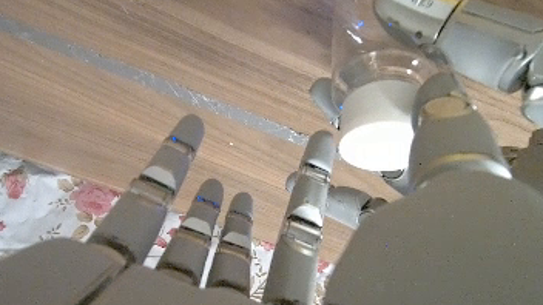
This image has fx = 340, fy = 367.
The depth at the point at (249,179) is 426 mm.
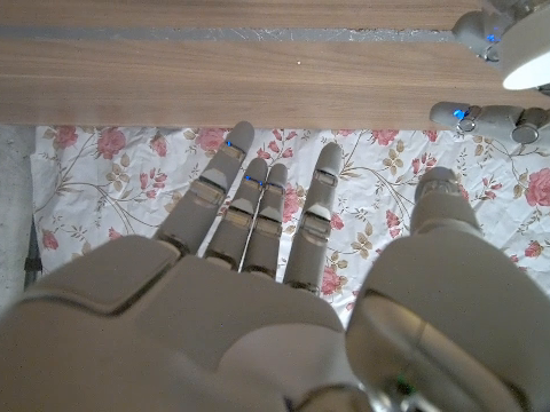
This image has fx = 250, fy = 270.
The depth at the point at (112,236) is 520 mm.
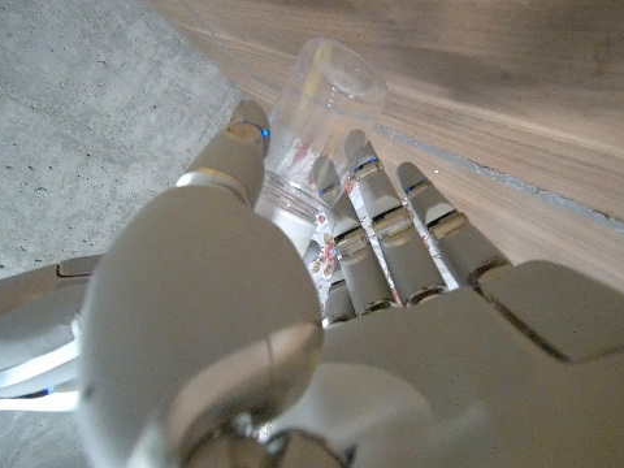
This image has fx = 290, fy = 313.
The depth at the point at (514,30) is 122 mm.
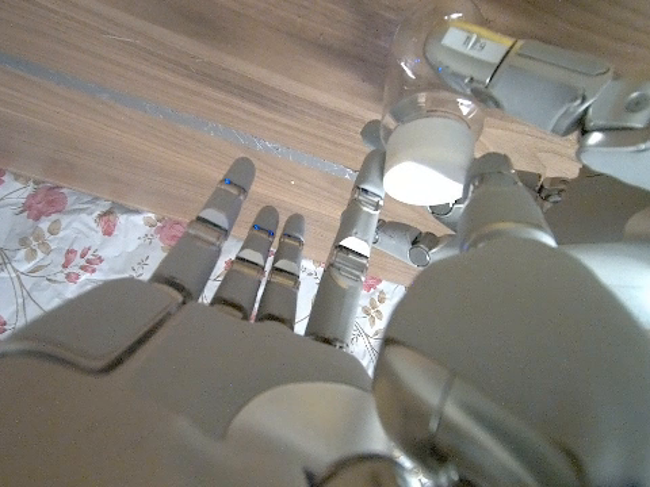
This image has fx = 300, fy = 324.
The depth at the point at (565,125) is 115 mm.
